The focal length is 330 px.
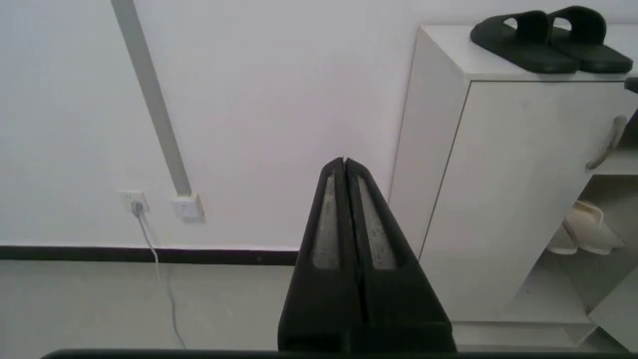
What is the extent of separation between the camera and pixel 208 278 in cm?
97.3

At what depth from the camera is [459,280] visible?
0.688 m

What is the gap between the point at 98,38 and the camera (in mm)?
625

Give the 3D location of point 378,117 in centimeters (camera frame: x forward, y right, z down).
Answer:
(72.7, 13.7, -14.9)

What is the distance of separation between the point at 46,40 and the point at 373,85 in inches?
25.81

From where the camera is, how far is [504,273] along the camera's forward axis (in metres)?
0.676

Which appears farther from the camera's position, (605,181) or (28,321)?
(28,321)

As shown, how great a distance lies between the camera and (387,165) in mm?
799

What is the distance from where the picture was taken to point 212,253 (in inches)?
38.28

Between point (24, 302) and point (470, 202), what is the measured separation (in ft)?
3.906

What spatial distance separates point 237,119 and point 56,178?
20.14 inches

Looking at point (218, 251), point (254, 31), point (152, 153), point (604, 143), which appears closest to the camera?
point (604, 143)

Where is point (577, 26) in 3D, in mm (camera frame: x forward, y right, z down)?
(480, 392, -237)

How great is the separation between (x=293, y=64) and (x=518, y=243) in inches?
22.25

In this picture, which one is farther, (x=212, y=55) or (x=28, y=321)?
(x=28, y=321)

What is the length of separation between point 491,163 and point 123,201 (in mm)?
873

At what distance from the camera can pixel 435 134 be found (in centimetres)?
52.8

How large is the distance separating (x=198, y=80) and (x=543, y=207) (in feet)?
2.296

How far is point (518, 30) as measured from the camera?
49.3cm

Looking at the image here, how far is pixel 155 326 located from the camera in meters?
0.877

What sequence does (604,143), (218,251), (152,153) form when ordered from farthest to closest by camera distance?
(218,251)
(152,153)
(604,143)

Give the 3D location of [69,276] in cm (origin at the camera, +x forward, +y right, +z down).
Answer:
(96.5, -74.7, 28.0)

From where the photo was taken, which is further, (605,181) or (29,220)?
(29,220)
